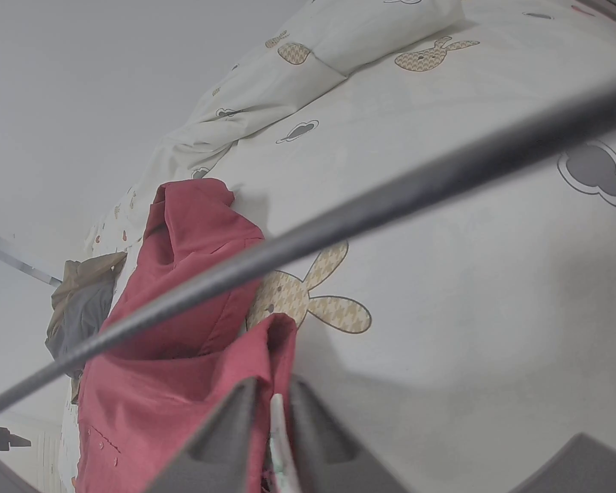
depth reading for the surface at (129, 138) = 0.728 m.
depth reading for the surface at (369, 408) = 0.075 m.
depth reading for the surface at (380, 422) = 0.070 m.
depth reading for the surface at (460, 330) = 0.073 m.
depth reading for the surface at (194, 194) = 0.174 m.
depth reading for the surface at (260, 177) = 0.220 m.
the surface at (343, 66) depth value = 0.214 m.
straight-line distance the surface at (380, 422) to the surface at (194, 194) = 0.199 m.
